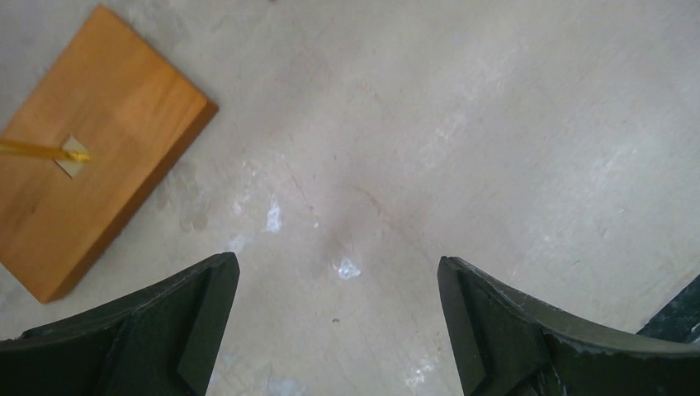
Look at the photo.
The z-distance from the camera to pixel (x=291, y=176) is 10.8 inches.
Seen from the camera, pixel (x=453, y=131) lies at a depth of 10.3 inches.
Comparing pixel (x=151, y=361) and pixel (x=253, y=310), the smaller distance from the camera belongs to pixel (x=151, y=361).
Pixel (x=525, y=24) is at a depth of 10.0 inches.
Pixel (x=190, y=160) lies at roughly 11.2 inches from the camera.
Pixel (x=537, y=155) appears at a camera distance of 10.0 inches.
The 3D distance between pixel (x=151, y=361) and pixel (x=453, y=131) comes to 9.1 inches.
